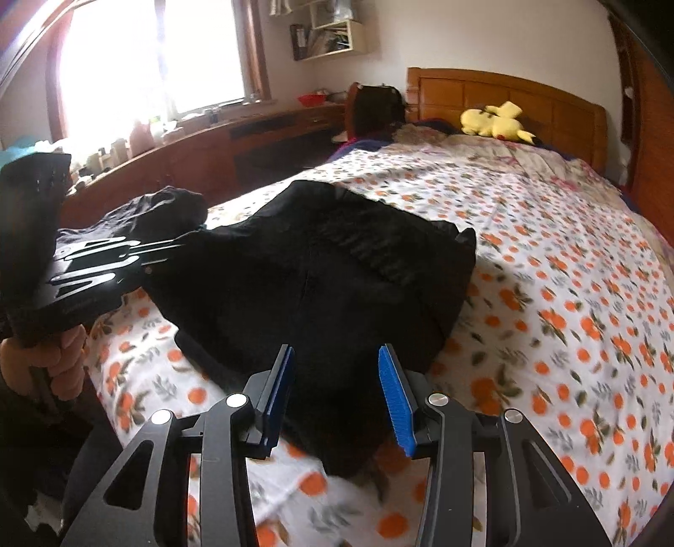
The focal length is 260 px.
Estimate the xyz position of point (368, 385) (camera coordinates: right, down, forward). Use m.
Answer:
(0.020, 0.063, 0.157)

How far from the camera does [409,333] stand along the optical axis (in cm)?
18.7

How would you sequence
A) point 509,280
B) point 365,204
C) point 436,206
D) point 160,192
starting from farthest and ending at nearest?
point 436,206, point 160,192, point 509,280, point 365,204

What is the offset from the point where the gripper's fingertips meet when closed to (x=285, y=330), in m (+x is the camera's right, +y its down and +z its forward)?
(-0.035, -0.007, 0.038)

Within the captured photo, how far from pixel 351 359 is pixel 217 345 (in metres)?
0.095

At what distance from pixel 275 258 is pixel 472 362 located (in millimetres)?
211

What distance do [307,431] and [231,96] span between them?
2.095 m

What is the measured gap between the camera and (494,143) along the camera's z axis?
3.530ft

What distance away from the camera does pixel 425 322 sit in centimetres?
20.1

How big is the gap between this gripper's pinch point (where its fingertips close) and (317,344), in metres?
0.037

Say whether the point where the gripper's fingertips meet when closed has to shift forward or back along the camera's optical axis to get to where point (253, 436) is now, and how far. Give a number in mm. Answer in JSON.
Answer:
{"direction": "back", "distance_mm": 65}

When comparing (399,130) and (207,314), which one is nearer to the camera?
(207,314)

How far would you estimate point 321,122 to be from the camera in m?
1.532

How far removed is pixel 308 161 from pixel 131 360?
1.422 m

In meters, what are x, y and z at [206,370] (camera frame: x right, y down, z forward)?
(-0.140, 0.090, 0.241)

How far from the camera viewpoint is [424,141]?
123.1cm

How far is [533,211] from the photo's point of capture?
50.2cm

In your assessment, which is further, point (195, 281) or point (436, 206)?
point (436, 206)

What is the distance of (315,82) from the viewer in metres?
1.797

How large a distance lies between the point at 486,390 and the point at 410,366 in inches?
3.68

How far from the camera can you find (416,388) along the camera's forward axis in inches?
3.34

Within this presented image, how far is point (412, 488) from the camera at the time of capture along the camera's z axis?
0.144 meters

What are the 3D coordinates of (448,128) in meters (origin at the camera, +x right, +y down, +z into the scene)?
(0.705, -0.999, 1.313)

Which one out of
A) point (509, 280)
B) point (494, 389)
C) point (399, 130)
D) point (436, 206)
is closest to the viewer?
point (494, 389)

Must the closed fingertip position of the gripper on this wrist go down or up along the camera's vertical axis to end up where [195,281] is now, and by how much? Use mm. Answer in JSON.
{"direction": "up", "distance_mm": 40}

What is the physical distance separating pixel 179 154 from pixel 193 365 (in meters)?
1.080
